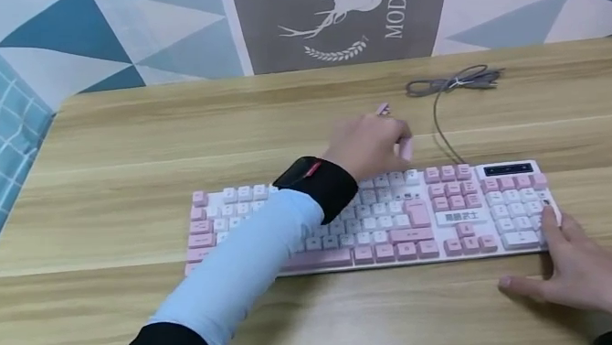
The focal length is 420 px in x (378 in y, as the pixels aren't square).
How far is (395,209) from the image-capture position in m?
0.498

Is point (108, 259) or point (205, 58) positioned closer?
point (108, 259)

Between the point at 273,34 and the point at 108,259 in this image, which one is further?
the point at 273,34

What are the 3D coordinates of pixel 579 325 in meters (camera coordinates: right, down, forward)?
(0.272, 0.169, 0.425)

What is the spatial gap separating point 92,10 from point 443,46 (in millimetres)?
531

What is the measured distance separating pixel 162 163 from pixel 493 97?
494mm

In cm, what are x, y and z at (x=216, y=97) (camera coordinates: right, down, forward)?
(-14.4, -13.5, 68.0)

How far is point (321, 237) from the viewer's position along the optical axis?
19.13 inches

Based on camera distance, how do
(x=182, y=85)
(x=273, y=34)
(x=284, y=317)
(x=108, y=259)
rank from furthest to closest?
1. (x=182, y=85)
2. (x=273, y=34)
3. (x=108, y=259)
4. (x=284, y=317)

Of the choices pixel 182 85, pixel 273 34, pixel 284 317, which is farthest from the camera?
pixel 182 85

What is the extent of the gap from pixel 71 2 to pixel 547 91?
692 millimetres

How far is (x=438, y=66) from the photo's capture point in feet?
2.197

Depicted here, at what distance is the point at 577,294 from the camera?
14.38 inches

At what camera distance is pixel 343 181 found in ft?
1.354

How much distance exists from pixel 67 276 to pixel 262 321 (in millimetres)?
245

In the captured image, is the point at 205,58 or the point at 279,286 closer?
the point at 279,286

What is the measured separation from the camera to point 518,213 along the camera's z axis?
478mm

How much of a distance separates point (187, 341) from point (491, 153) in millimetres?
447

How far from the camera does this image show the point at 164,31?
628 mm

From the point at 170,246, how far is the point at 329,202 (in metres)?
0.228

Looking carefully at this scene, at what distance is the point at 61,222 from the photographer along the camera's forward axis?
560 mm

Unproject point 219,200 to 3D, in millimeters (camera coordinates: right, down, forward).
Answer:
(-107, 38, 532)

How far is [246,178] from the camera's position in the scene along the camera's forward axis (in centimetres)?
57.0
